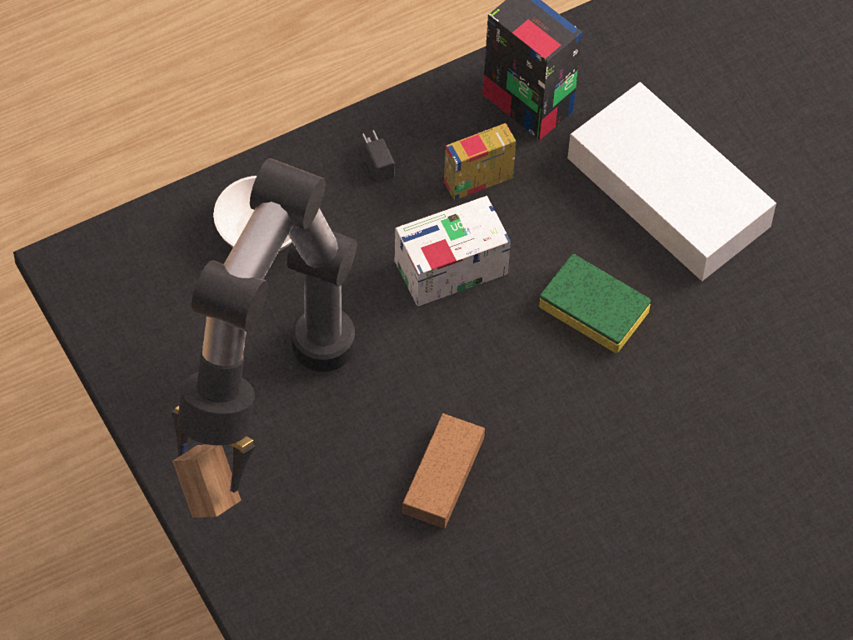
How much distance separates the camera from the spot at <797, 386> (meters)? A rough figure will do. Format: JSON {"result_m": 3.3}
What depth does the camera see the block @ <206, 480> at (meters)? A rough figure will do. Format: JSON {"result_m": 3.0}
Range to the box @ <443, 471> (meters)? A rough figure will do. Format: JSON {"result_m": 3.2}
